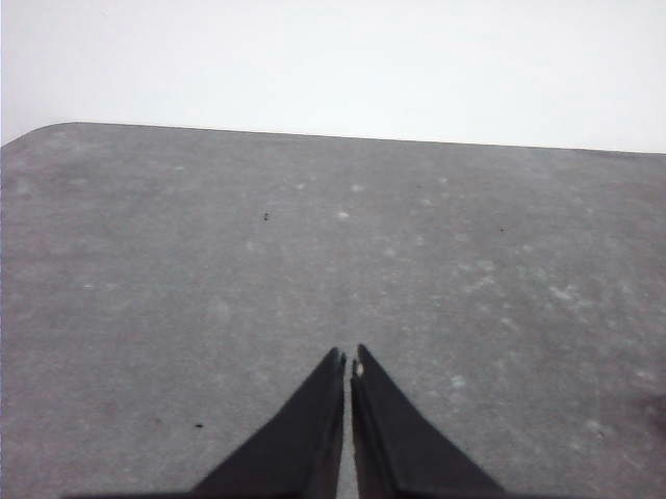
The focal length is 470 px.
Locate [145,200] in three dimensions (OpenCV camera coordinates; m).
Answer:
(-0.207, -0.050, 0.489)

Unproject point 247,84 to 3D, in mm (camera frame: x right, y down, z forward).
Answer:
(-141, -234, 674)

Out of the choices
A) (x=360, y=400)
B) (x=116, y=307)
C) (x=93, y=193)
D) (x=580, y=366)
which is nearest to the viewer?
(x=360, y=400)

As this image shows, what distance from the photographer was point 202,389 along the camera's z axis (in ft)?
0.906

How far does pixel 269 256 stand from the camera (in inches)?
16.06

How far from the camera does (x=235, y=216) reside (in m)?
0.471

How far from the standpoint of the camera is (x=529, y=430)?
26.4 centimetres

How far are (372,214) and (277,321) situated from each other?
19.7 centimetres

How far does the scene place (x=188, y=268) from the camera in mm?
384

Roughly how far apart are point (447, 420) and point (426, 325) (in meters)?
0.084

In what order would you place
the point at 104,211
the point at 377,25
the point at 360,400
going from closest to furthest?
the point at 360,400
the point at 104,211
the point at 377,25

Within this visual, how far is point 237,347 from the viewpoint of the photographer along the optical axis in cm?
30.8

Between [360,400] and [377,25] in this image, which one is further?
[377,25]

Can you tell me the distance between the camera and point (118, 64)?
2.160 feet

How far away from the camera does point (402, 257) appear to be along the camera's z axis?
422 millimetres

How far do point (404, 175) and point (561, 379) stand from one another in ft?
1.152

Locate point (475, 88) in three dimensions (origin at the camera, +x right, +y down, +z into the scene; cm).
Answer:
(18.4, -23.0, 68.1)

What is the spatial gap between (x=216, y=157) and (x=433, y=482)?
59.3 cm

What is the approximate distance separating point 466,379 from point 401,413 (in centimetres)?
22.0

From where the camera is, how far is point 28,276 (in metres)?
0.361

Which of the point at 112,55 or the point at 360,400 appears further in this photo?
the point at 112,55

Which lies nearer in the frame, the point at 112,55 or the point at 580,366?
the point at 580,366

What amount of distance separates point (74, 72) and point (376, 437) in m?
0.750
